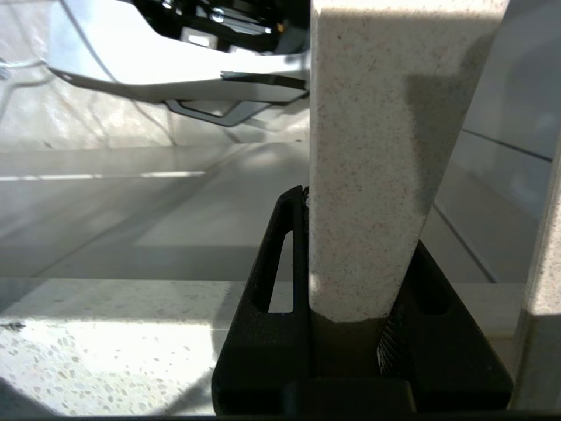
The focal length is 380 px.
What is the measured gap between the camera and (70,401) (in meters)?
0.182

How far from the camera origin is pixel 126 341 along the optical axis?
0.169m

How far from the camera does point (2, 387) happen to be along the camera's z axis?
0.604ft

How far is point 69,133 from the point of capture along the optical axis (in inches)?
41.41

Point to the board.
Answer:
[368, 175]

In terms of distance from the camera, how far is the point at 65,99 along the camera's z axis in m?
1.026

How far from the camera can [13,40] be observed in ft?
3.244

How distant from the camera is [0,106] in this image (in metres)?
1.045

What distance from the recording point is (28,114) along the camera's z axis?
104.4 centimetres
